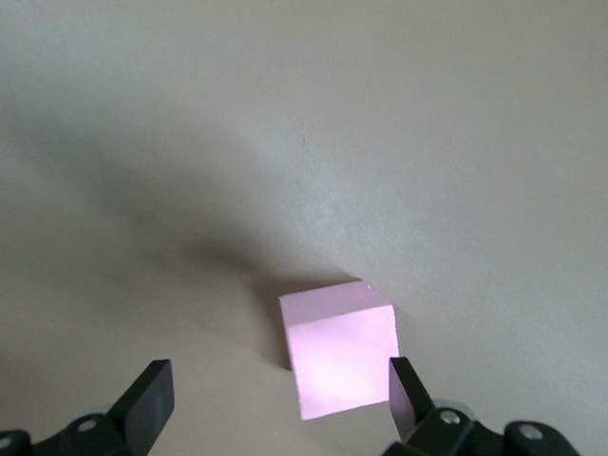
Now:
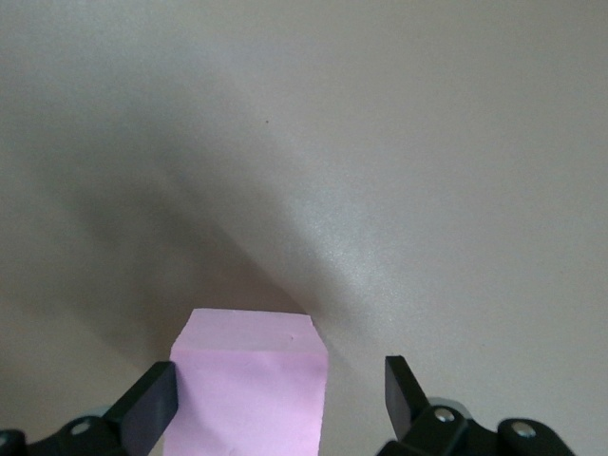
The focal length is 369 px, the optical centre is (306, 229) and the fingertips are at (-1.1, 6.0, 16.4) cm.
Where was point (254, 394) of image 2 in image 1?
[350, 343]
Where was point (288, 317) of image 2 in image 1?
[350, 286]
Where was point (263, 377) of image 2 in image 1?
[353, 331]
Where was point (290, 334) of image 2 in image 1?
[359, 298]
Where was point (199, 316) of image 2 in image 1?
[287, 301]
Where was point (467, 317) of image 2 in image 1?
[488, 249]
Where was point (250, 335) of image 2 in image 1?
[334, 303]
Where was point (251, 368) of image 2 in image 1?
[344, 327]
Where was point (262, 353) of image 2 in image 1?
[347, 315]
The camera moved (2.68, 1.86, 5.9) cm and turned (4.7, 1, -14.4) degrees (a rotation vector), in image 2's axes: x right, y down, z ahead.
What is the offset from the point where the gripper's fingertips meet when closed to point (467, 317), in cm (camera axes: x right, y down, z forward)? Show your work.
Same point in image 1: (488, 249)
Lens distortion: small
Corrected for the turn = (488, 249) rotated by (-4.7, -1, 14.4) degrees = (468, 323)
Shift in y = 323 − 317 = 6 px, too small to triangulate
Depth by eye ≈ 21.5 cm
Right of the camera = (x − centre x) × depth ÷ focal length = (467 − 306) × 21.5 ÷ 369 = 9.4 cm
Down from the camera = (y − centre y) × depth ÷ focal length = (317 − 229) × 21.5 ÷ 369 = 5.1 cm
From the fingertips = (right, down, depth) − fingertips = (9.4, 5.1, 21.5) − (-1.1, 6.0, 16.4) = (10.5, -0.9, 5.1) cm
Between the fingers? no
